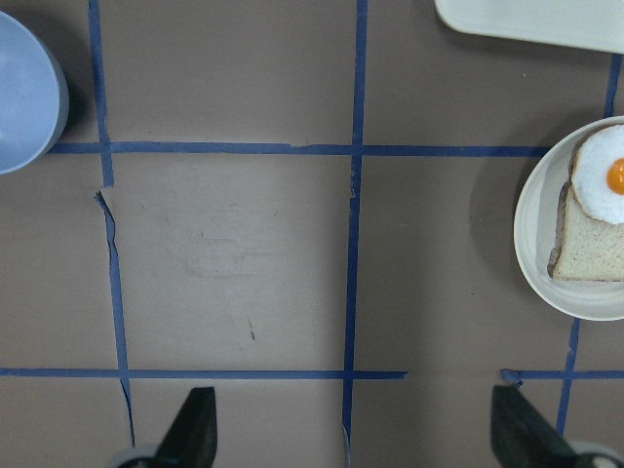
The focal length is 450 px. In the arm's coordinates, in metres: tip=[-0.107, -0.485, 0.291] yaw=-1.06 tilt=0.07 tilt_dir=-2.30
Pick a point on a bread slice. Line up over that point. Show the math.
Bread slice: pixel (588, 253)
Going straight down, the gripper lands at: (322, 240)
Offset right in the picture ≈ 0.260 m
Offset up in the picture ≈ -0.015 m
Picture right, in the arm's axes = (cos(yaw), sin(yaw)) = (cos(-1.06), sin(-1.06)) = (0.489, -0.872)
Picture up, in the arm's axes = (-sin(yaw), cos(yaw)) = (0.872, 0.489)
Move = offset right × picture right + offset up × picture up = 0.260 × (0.489, -0.872) + (-0.015) × (0.872, 0.489) = (0.114, -0.234) m
Target = tip + move = (-0.107, -0.485) + (0.114, -0.234) = (0.007, -0.719) m
Distance to move = √(0.114² + (-0.234)²) = 0.260 m
Lined up to begin with (within 0.02 m)? 0.260 ≥ 0.02, so no
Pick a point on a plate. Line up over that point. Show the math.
Plate: pixel (583, 299)
Going straight down, the gripper lands at: (322, 240)
Offset right in the picture ≈ 0.266 m
Offset up in the picture ≈ -0.066 m
Picture right, in the arm's axes = (cos(yaw), sin(yaw)) = (cos(-1.06), sin(-1.06)) = (0.489, -0.872)
Picture up, in the arm's axes = (-sin(yaw), cos(yaw)) = (0.872, 0.489)
Move = offset right × picture right + offset up × picture up = 0.266 × (0.489, -0.872) + (-0.066) × (0.872, 0.489) = (0.073, -0.264) m
Target = tip + move = (-0.107, -0.485) + (0.073, -0.264) = (-0.034, -0.749) m
Distance to move = √(0.073² + (-0.264)²) = 0.274 m
Lined up to begin with (within 0.02 m)? 0.274 ≥ 0.02, so no
